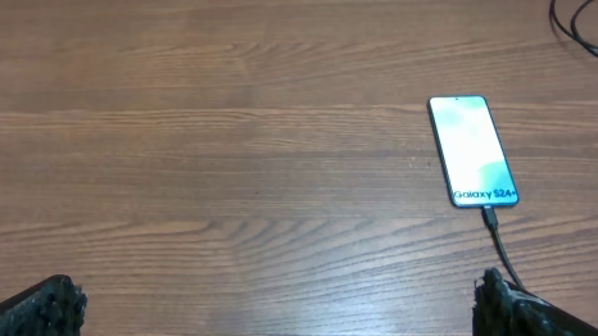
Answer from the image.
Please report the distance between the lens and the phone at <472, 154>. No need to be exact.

51 cm.

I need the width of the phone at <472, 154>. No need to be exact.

8 cm.

